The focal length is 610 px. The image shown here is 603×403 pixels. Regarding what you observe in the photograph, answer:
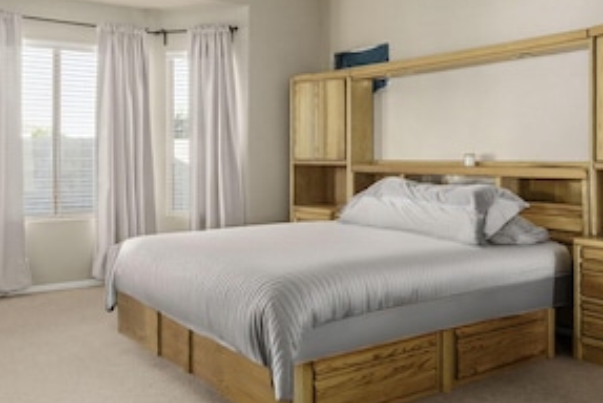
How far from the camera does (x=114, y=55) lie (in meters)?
5.45

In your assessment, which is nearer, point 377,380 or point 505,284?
point 377,380

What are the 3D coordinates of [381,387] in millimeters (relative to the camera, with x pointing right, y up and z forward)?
(353, -845, 2931)

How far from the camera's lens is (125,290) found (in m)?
3.61

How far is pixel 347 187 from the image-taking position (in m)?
5.39

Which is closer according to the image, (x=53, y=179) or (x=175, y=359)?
(x=175, y=359)

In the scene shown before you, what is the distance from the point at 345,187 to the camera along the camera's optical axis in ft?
18.1

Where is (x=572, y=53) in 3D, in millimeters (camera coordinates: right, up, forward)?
(1755, 983, 4090)

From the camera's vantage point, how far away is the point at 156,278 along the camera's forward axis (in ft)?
10.7

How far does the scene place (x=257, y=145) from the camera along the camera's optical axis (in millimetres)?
5736

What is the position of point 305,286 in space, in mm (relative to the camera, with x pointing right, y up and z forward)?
(7, -353, 2635)

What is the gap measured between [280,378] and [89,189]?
3747 millimetres

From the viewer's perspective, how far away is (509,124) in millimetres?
4490

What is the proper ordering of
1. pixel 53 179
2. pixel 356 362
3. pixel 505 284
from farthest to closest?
pixel 53 179 → pixel 505 284 → pixel 356 362

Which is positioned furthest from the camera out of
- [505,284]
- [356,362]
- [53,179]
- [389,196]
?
[53,179]

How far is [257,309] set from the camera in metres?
2.58

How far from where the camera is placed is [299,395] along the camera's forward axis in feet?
8.66

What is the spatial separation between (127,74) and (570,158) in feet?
12.4

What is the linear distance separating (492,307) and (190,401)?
1.64 metres

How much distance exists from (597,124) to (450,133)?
1.33m

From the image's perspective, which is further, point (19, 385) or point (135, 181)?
point (135, 181)

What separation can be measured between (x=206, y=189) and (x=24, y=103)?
1815 millimetres

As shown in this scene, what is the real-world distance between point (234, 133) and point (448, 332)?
318cm
